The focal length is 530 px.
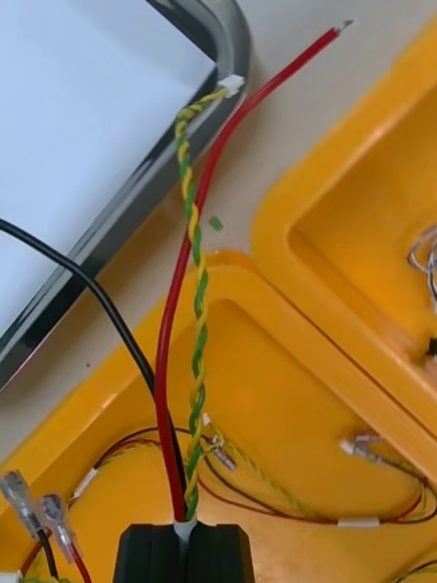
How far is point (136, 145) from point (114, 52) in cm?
4.5

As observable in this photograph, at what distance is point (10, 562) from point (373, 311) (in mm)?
284

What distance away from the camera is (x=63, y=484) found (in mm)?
325

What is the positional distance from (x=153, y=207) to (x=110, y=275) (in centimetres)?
6.0

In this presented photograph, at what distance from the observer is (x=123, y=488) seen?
1.063ft

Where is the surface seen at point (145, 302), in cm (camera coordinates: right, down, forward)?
(-4.1, 0.6, 29.3)

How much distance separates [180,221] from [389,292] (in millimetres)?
116

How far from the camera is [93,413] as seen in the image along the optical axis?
0.786 ft

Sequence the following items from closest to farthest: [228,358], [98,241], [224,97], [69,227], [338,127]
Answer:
1. [338,127]
2. [224,97]
3. [98,241]
4. [69,227]
5. [228,358]

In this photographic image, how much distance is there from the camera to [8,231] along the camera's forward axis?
0.908 ft

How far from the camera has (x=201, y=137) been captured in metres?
0.237

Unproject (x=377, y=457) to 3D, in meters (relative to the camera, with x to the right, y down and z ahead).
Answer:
(0.090, 0.095, 0.309)

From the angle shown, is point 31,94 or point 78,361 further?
point 78,361

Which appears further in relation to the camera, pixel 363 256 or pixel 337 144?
pixel 363 256

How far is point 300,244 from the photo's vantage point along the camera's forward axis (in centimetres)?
25.8

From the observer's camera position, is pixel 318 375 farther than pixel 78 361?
No

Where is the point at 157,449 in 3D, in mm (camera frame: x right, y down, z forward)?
(-37, 94, 315)

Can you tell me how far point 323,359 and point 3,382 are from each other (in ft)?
0.548

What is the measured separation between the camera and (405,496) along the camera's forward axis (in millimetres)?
321

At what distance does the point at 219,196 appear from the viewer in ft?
0.905

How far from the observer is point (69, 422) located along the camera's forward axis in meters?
0.241

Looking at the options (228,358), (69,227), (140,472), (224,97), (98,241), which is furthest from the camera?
(140,472)

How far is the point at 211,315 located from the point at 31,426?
0.436 feet
